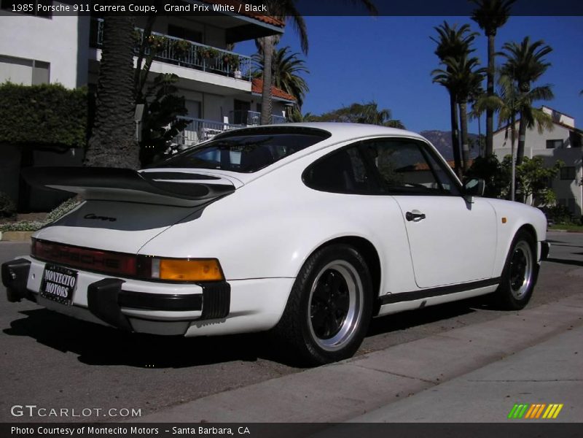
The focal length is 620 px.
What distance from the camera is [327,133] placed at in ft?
15.0

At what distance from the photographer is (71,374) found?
3.80m

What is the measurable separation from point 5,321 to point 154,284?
2.38 meters

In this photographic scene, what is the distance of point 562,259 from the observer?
11.4 m

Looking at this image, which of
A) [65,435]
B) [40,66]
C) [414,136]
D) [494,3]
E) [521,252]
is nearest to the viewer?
[65,435]

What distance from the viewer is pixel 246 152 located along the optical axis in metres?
4.47

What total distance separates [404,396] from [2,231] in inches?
478

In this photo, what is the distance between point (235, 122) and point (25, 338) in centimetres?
2398

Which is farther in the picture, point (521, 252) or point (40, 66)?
point (40, 66)

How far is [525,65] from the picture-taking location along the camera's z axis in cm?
4503

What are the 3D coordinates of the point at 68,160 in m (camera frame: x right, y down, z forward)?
(-7.64, -2.01, 21.11)

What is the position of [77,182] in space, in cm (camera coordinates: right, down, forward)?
(-130, -22, 374)

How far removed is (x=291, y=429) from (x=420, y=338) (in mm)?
2190

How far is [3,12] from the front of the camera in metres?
18.8

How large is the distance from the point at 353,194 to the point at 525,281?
9.31 feet

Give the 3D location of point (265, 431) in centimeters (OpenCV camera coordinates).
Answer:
(-13, 104, 303)

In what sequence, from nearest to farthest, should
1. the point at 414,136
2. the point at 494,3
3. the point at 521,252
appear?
the point at 414,136, the point at 521,252, the point at 494,3

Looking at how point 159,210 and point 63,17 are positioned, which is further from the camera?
point 63,17

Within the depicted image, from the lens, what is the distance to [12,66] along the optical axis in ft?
62.3

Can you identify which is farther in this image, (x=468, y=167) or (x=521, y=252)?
(x=468, y=167)

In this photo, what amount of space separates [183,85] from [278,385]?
22.8 m

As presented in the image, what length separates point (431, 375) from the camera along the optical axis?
4012 millimetres

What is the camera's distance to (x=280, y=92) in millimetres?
33219
